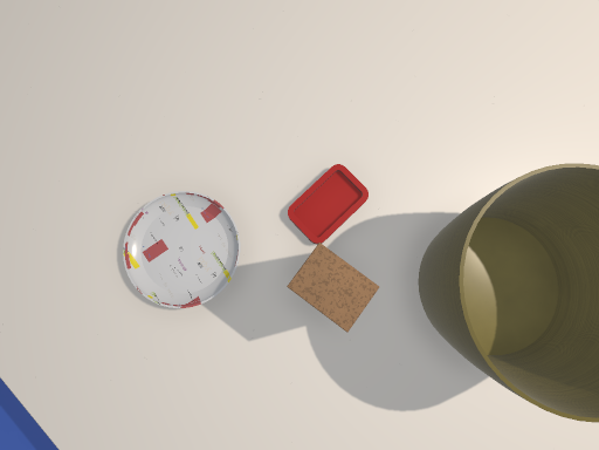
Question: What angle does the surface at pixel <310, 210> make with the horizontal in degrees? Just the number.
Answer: 0

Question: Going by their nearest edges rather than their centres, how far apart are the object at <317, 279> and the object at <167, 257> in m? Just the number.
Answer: 0.07

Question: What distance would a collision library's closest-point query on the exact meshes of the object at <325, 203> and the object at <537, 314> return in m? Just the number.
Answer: 0.10

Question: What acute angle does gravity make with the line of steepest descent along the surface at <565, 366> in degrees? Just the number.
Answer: 7

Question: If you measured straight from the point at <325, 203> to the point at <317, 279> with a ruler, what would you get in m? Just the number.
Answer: 0.17

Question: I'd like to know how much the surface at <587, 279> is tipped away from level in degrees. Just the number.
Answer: 82

